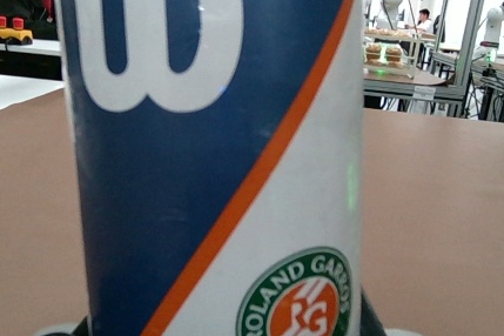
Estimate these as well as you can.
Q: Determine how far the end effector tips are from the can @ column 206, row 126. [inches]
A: From the end effector fingertips to the can @ column 206, row 126 it is 4.1 in.
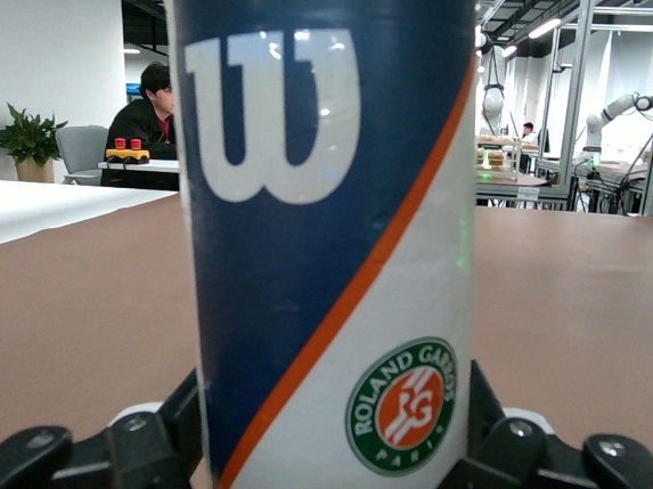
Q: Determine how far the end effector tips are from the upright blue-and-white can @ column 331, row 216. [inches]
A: From the end effector fingertips to the upright blue-and-white can @ column 331, row 216 it is 4.1 in.
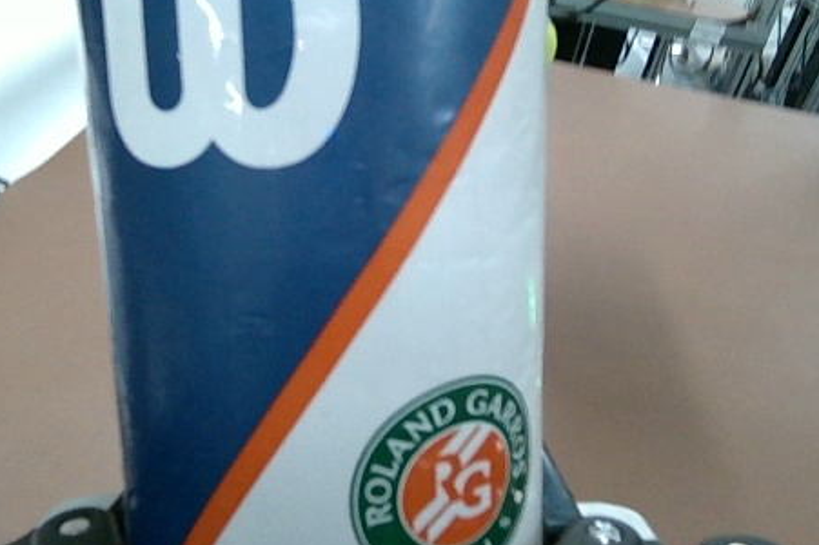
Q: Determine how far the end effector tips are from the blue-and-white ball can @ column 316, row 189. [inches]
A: From the end effector fingertips to the blue-and-white ball can @ column 316, row 189 it is 3.9 in.
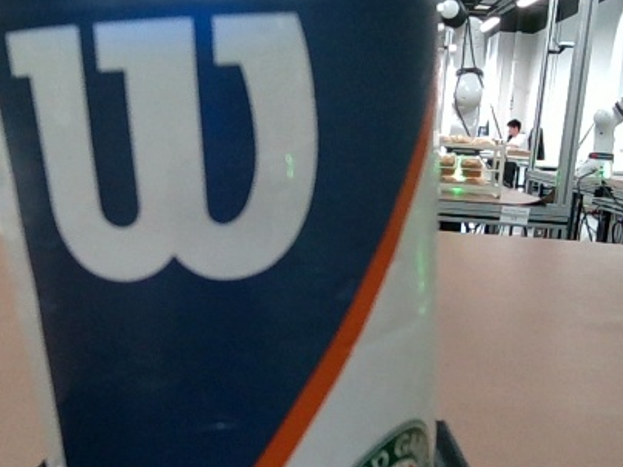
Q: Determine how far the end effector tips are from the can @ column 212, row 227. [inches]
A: From the end effector fingertips to the can @ column 212, row 227 it is 4.3 in.
